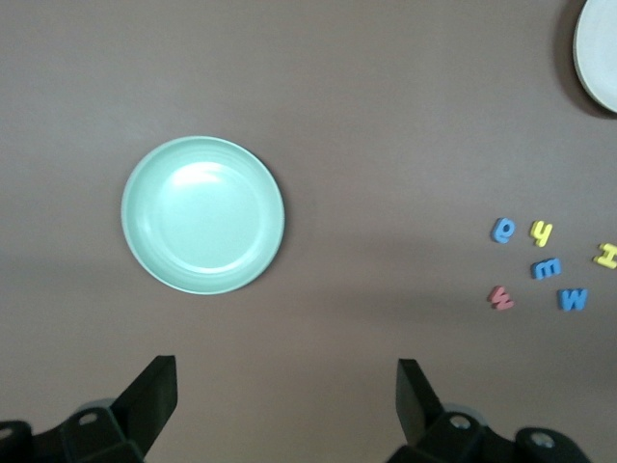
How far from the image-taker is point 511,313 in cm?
55.3

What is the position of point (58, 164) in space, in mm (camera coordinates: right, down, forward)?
(-320, -90, 468)

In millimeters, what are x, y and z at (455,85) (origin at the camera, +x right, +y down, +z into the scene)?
(193, -202, 499)

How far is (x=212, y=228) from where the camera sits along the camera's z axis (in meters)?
0.49

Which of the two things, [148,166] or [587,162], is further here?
[587,162]

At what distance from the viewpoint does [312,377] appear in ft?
1.76

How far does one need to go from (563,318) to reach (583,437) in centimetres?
20.6

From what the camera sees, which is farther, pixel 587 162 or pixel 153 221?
pixel 587 162

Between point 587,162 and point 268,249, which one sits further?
point 587,162

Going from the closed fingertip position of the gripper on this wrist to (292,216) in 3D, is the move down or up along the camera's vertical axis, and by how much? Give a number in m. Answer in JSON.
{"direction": "up", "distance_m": 0.088}

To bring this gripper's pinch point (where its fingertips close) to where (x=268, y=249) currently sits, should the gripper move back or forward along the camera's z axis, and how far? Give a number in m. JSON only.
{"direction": "forward", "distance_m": 0.323}

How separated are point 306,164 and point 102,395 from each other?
0.42 m

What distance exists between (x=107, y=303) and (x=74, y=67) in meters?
0.30

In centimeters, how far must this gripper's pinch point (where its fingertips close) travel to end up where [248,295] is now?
35.7

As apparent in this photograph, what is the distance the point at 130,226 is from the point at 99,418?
1.311 feet

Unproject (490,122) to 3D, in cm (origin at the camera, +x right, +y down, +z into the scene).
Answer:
(24.5, -15.5, 51.0)

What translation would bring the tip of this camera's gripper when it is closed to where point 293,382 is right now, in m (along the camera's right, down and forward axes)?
(-0.016, 0.149, 0.371)

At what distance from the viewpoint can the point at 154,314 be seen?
1.657ft

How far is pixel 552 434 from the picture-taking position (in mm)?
95

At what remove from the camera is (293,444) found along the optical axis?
1.801 feet

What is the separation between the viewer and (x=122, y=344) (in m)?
0.51

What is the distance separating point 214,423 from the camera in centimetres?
53.4

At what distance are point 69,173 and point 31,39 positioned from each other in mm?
161

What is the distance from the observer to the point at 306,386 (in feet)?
1.77

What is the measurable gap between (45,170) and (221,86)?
0.806 feet
